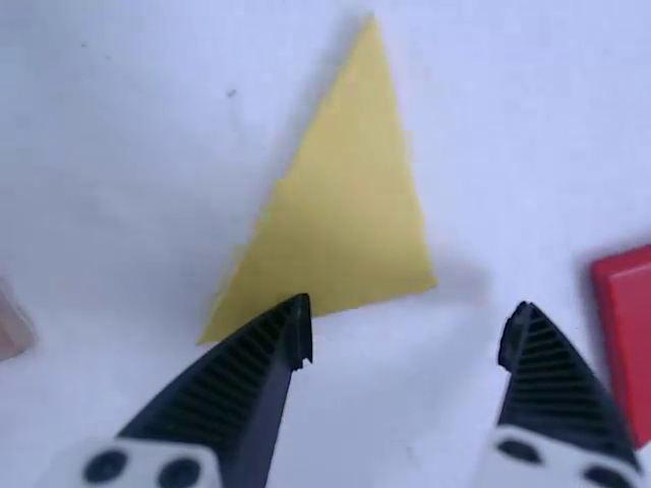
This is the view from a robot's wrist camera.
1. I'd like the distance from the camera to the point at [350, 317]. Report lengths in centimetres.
Approximately 13.8 cm.
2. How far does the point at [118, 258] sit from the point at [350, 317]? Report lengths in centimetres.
About 6.8 cm, straight-line.
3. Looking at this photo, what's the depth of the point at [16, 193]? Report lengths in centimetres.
12.0 cm.
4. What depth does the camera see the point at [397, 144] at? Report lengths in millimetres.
The camera is 118 mm from the point at [397, 144].
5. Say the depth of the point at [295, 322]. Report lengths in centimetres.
Roughly 11.6 cm.
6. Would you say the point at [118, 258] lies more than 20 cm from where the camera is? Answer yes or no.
No
